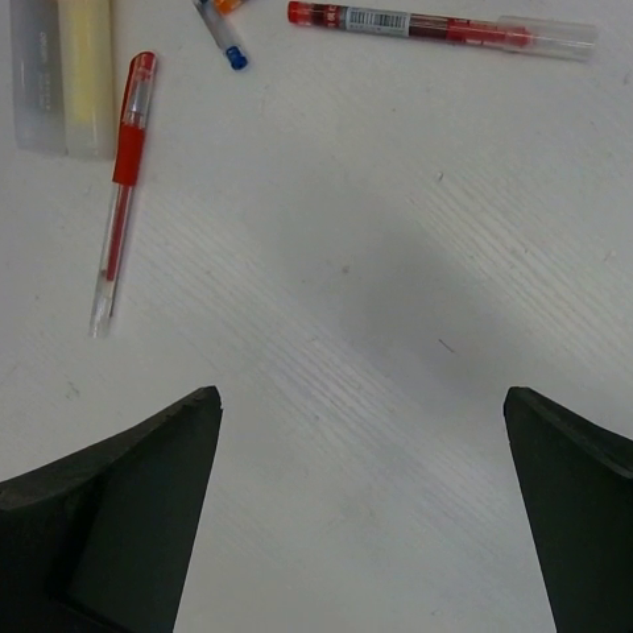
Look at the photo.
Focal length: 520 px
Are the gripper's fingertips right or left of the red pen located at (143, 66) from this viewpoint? right
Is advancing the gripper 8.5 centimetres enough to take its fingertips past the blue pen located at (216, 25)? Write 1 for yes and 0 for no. 0
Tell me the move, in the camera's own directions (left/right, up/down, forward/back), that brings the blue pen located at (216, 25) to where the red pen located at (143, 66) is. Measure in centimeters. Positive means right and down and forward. (-4, 2, 1)
